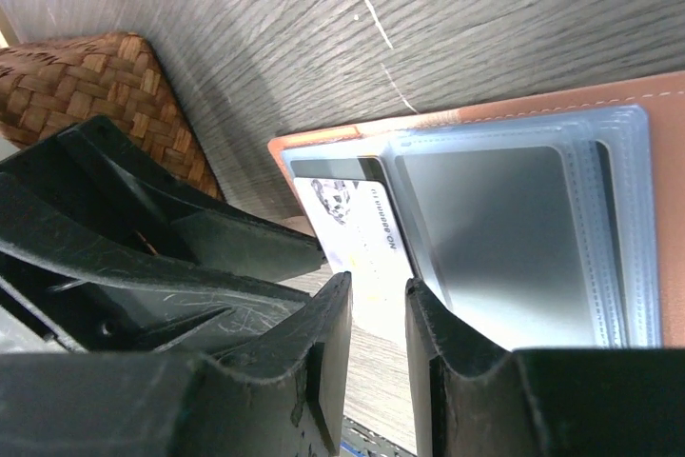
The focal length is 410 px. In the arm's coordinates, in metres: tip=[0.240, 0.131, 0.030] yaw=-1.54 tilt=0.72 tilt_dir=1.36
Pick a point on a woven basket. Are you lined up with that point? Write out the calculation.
Woven basket: at (58, 81)
Going straight down, the gripper lands at: (395, 267)
Offset right in the picture ≈ -0.169 m
Offset up in the picture ≈ 0.042 m
Picture right, in the arm's axes = (cos(yaw), sin(yaw)) = (cos(-1.54), sin(-1.54)) = (0.031, -1.000)
Picture up, in the arm's axes = (-sin(yaw), cos(yaw)) = (1.000, 0.031)
Move = offset right × picture right + offset up × picture up = -0.169 × (0.031, -1.000) + 0.042 × (1.000, 0.031) = (0.037, 0.170) m
New position = tip + move = (0.240, 0.131) + (0.037, 0.170) = (0.277, 0.301) m
Length of the move = √(0.037² + 0.170²) = 0.174 m
Lined up (within 0.02 m)? 0.174 ≥ 0.02, so no
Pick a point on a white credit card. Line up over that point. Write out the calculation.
White credit card: at (346, 205)
Going straight down, the gripper lands at: (395, 267)
Offset right in the picture ≈ -0.024 m
Offset up in the picture ≈ 0.018 m
Picture right, in the arm's axes = (cos(yaw), sin(yaw)) = (cos(-1.54), sin(-1.54)) = (0.031, -1.000)
Picture up, in the arm's axes = (-sin(yaw), cos(yaw)) = (1.000, 0.031)
Move = offset right × picture right + offset up × picture up = -0.024 × (0.031, -1.000) + 0.018 × (1.000, 0.031) = (0.017, 0.025) m
New position = tip + move = (0.240, 0.131) + (0.017, 0.025) = (0.257, 0.156) m
Length of the move = √(0.017² + 0.025²) = 0.030 m
Lined up already (within 0.02 m)? 0.030 ≥ 0.02, so no
